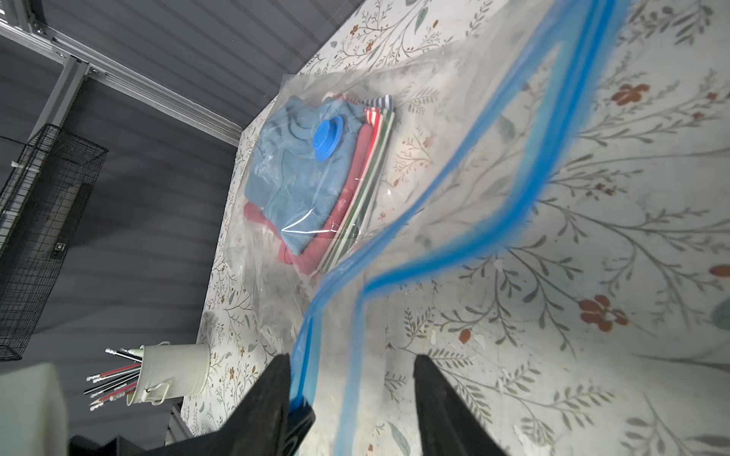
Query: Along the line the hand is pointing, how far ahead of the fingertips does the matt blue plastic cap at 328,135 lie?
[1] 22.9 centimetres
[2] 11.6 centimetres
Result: [1]
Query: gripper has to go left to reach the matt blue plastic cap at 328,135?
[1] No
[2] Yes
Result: [2]
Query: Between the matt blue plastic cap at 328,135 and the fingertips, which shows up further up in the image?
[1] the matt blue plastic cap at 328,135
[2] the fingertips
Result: [1]
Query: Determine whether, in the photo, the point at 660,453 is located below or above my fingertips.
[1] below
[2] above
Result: [1]
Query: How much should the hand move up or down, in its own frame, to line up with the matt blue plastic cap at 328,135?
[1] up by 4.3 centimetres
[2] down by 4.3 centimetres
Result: [1]
